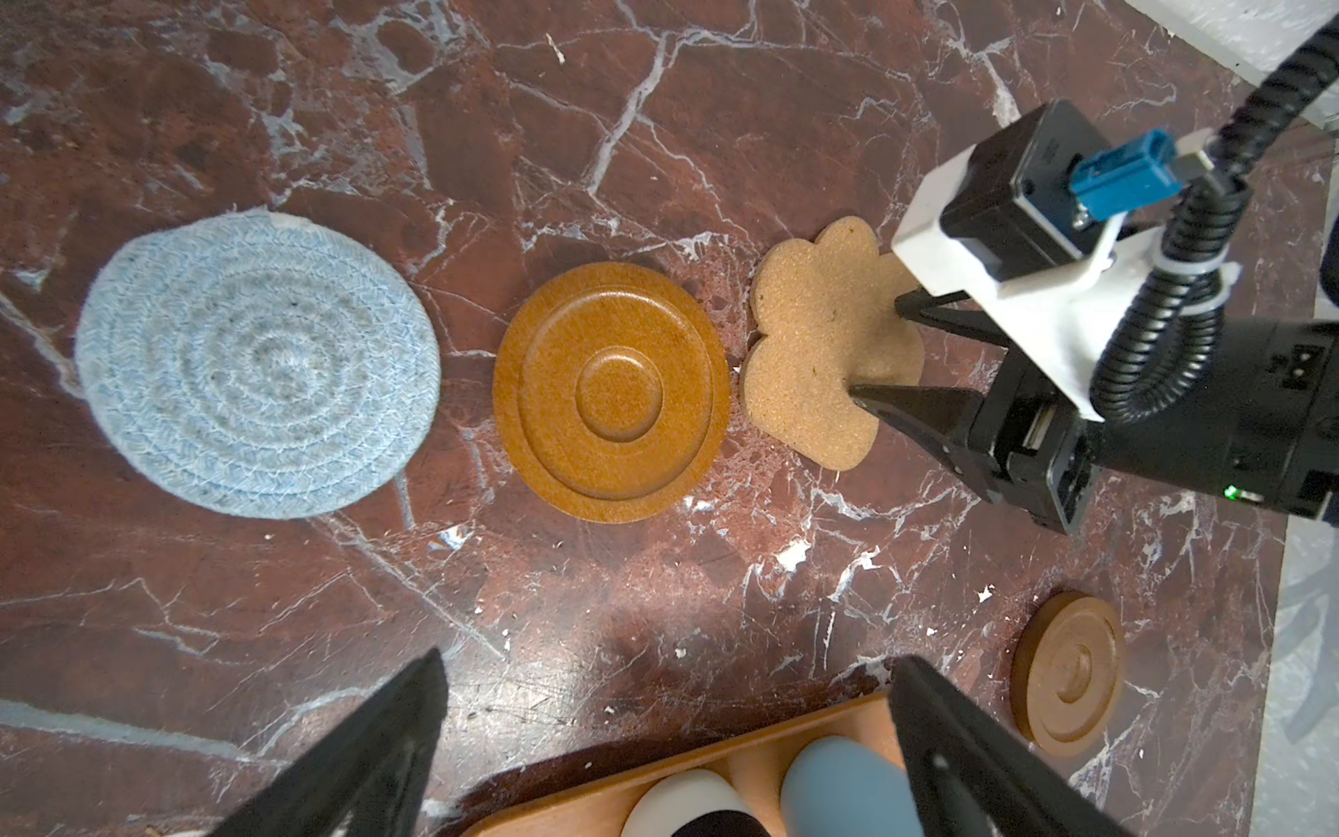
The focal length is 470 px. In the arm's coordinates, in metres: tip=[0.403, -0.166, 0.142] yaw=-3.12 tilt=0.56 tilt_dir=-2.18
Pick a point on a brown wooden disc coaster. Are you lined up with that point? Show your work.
Brown wooden disc coaster: pixel (612, 390)
Where the gripper would land: (564, 528)
Error right in the picture ≈ 0.021 m
Error up in the picture ≈ 0.060 m
Picture right, in the arm's axes = (cos(yaw), sin(yaw)) = (cos(-3.12), sin(-3.12)) = (-1.000, -0.022)
Picture up, in the arm's axes = (-sin(yaw), cos(yaw)) = (0.022, -1.000)
Move = error right · picture right + error up · picture up = 0.021 · (-1.000, -0.022) + 0.060 · (0.022, -1.000) = (-0.020, -0.060) m
Target = tip + move = (0.403, -0.166) + (-0.020, -0.060) = (0.383, -0.226) m
Distance to move = √((-0.020)² + (-0.060)²) = 0.063 m
Lined up (within 0.02 m)? 0.063 ≥ 0.02, so no
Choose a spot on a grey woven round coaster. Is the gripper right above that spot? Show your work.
Grey woven round coaster: pixel (256, 362)
Where the gripper would land: (564, 528)
Error right in the picture ≈ -0.111 m
Error up in the picture ≈ 0.068 m
Picture right, in the arm's axes = (cos(yaw), sin(yaw)) = (cos(-3.12), sin(-3.12)) = (-1.000, -0.022)
Picture up, in the arm's axes = (-sin(yaw), cos(yaw)) = (0.022, -1.000)
Move = error right · picture right + error up · picture up = -0.111 · (-1.000, -0.022) + 0.068 · (0.022, -1.000) = (0.112, -0.066) m
Target = tip + move = (0.403, -0.166) + (0.112, -0.066) = (0.515, -0.232) m
Distance to move = √(0.112² + (-0.066)²) = 0.130 m
Lined up (within 0.02 m)? 0.130 ≥ 0.02, so no
